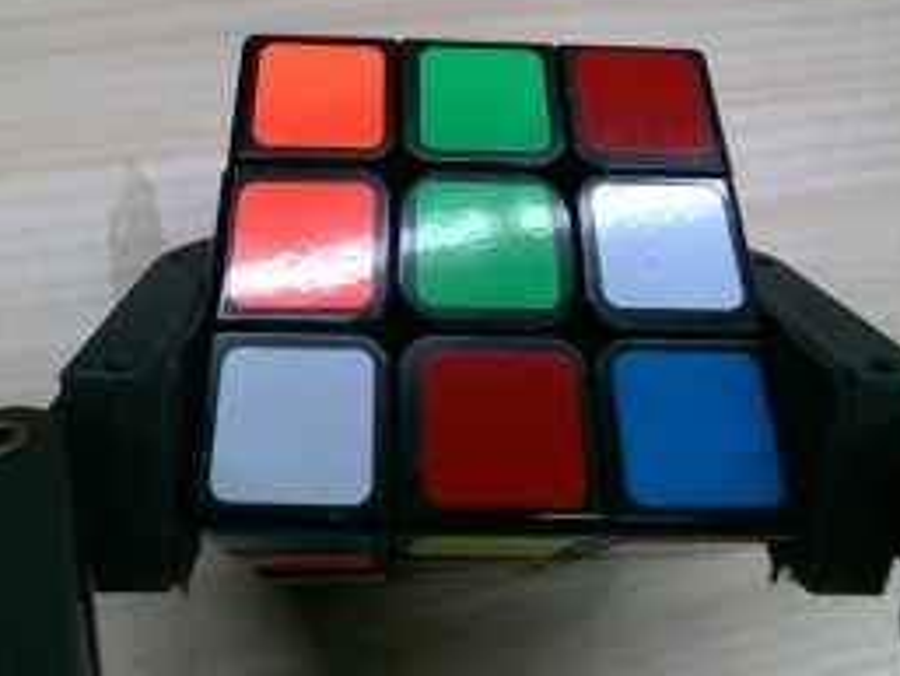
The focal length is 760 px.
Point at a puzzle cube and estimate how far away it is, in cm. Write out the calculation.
Position in the image: (481, 271)
Endpoints: (211, 306), (754, 306)
Size in pixels = 754 - 211 = 543 px
Actual size ~ 5.7 cm
Distance from the camera = focal length * actual size / size in pixels = 760 * 5.7 / 543 = 8.0 cm
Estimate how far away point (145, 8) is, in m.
0.17
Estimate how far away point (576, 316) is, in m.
0.08
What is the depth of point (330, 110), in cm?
8.8
